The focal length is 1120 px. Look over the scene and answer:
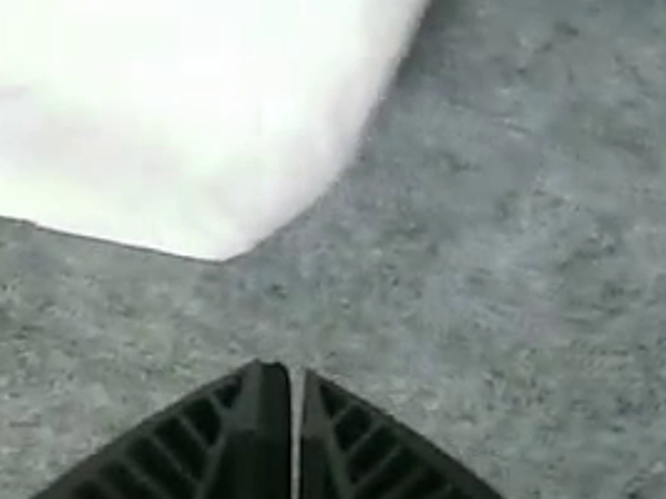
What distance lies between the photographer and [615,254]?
0.652ft

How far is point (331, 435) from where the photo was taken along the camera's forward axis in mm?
121

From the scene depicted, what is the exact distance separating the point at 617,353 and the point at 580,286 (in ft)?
0.06

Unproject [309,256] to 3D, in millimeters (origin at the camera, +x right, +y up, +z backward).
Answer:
(-4, -1, -203)

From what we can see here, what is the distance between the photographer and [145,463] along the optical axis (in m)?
0.11

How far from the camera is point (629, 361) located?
0.21 meters

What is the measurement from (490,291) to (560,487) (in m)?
0.05

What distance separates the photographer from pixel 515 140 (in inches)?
7.44

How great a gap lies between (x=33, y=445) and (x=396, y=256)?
0.09m

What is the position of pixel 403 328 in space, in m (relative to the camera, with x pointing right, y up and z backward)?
(0.013, -0.015, -0.210)

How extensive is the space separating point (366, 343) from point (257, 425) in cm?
9.1

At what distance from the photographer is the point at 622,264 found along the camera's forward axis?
20.0 centimetres

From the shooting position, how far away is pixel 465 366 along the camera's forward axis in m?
0.21

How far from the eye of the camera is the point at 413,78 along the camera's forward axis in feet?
0.61

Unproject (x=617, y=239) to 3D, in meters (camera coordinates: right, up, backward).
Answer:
(0.051, 0.002, -0.197)

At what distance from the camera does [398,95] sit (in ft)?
0.61
